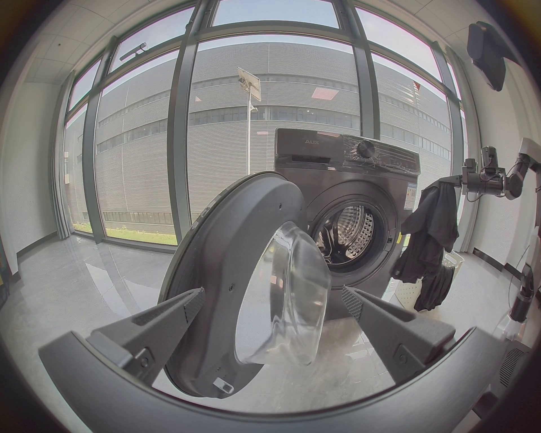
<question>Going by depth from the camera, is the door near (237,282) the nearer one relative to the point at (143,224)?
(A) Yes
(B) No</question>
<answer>(A) Yes</answer>
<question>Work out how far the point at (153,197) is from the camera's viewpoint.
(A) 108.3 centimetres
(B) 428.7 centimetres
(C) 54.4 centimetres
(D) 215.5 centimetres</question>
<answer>(A) 108.3 centimetres</answer>
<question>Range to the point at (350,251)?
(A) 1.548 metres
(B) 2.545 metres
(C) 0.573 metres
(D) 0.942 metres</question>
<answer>(C) 0.573 metres</answer>
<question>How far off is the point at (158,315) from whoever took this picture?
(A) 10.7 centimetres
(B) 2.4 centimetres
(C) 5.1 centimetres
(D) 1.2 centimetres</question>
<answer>(C) 5.1 centimetres</answer>
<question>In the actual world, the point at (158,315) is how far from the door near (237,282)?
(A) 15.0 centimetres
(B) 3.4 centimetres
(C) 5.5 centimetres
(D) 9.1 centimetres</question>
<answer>(D) 9.1 centimetres</answer>
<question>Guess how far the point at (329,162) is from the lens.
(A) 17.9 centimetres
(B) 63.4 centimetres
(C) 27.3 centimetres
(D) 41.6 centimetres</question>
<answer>(D) 41.6 centimetres</answer>
